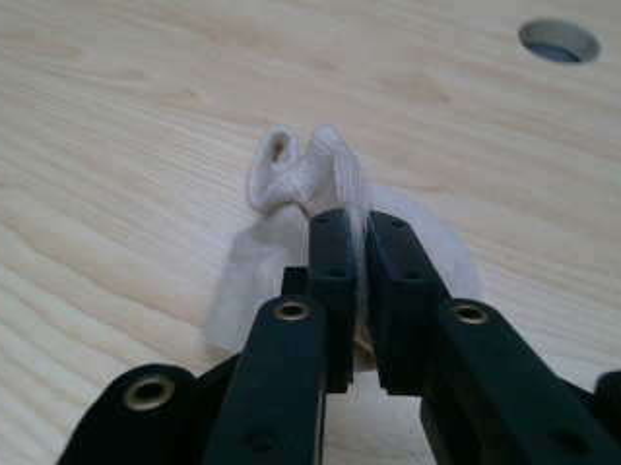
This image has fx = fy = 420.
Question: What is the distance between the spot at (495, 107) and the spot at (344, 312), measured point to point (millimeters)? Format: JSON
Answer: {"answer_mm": 195}

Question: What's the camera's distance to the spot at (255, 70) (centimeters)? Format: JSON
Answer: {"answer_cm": 24.7}

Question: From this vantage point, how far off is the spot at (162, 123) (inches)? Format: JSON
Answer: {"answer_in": 8.8}

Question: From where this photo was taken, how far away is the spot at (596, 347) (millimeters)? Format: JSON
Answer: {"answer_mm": 153}

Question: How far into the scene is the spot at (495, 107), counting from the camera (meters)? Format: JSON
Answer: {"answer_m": 0.227}

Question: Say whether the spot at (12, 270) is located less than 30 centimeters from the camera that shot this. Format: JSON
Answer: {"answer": true}

